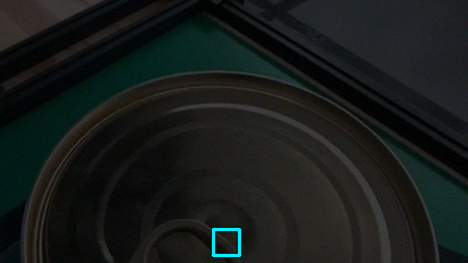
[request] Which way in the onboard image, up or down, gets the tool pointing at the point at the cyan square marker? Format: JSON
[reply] {"estimate": "up"}
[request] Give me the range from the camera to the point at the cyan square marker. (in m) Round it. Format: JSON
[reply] {"estimate_m": 0.09}
